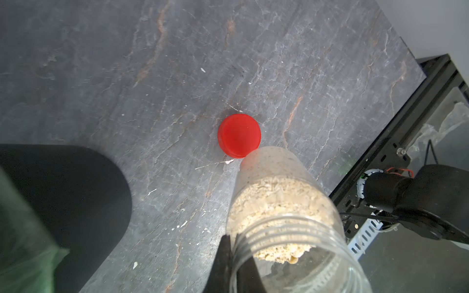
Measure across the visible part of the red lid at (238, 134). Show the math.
True size ≈ 7.1 cm
Endpoints: (220, 147), (257, 122)
Size in pixels = √((257 - 220)² + (147 - 122)²) = 45 px
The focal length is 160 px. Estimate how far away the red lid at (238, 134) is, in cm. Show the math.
Depth = focal length × true size / size in pixels = 160 × 7.1 / 45 = 25.2 cm
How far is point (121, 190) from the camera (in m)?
0.24
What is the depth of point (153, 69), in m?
0.26
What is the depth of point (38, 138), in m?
0.24
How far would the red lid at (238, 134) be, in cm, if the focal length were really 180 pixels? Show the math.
Depth = focal length × true size / size in pixels = 180 × 7.1 / 45 = 28.4 cm
